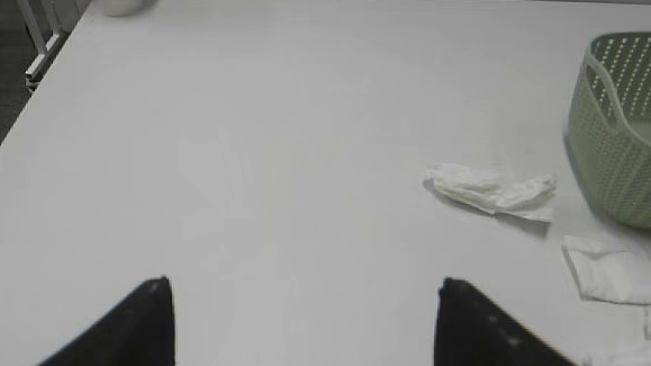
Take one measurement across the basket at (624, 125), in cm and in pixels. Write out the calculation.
Physical span ~ 15.2 cm
Edge pixels: (609, 34), (609, 213)
Apparent span = 213 - 34 = 179 px
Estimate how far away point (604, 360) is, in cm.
36.5
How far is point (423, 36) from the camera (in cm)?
64.8
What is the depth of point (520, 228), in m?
0.453
